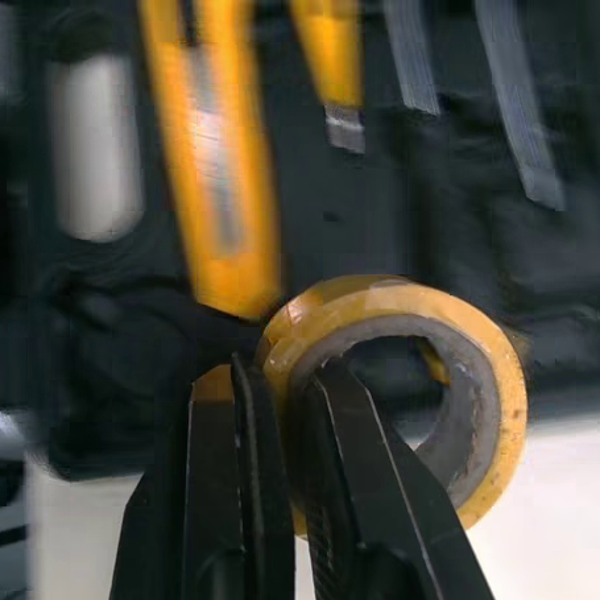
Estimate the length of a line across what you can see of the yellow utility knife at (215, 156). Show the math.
Real size ≈ 3.2 cm
Opposite edges: (168, 162), (266, 151)
Size in pixels = √((266 − 168)² + (162 − 151)²) = 99 px
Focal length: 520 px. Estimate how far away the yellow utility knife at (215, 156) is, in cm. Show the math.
Distance from the camera = focal length × real size / size in pixels = 520 × 3.2 / 99 = 16.8 cm
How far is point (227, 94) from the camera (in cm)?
16.3
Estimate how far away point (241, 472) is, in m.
0.06
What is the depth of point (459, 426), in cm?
9.6
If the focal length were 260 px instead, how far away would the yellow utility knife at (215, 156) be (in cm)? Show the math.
Distance from the camera = focal length × real size / size in pixels = 260 × 3.2 / 99 = 8.4 cm
